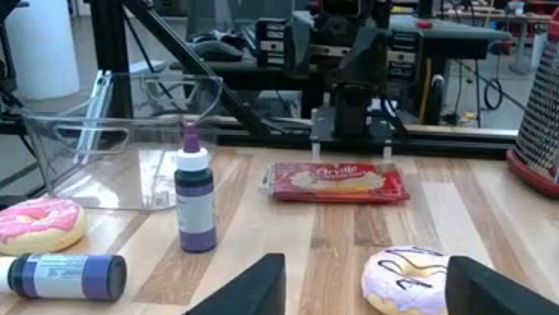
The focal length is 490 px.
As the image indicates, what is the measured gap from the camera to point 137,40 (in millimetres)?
749

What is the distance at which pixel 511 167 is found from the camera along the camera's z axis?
0.662 meters

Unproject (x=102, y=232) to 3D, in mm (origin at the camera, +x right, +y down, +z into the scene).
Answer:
(-178, 77, 509)

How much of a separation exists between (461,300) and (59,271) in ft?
1.186

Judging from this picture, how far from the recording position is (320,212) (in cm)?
55.1

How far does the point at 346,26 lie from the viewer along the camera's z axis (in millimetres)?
542

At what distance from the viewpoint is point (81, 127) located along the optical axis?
0.517 meters

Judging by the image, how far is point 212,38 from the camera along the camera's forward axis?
124.2 centimetres

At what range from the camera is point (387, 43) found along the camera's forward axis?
521 mm

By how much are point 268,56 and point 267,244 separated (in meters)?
0.218

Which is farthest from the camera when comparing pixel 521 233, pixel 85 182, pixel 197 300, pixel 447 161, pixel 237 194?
pixel 447 161

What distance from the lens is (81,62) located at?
4904 millimetres

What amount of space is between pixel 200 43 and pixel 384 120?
566mm

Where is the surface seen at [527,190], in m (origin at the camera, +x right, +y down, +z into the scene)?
(0.325, 0.042, 0.613)

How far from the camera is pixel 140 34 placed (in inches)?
29.44

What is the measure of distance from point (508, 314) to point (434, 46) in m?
1.162

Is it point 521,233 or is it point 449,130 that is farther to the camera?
point 449,130

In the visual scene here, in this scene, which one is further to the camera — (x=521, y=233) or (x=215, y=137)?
(x=215, y=137)

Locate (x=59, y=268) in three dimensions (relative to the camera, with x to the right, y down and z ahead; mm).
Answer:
(-168, 86, 386)

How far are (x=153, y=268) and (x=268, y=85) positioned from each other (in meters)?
0.758

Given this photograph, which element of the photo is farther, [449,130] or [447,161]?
[449,130]

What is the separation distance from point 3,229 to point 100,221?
95 mm

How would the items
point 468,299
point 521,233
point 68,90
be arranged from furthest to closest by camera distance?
point 68,90 → point 521,233 → point 468,299
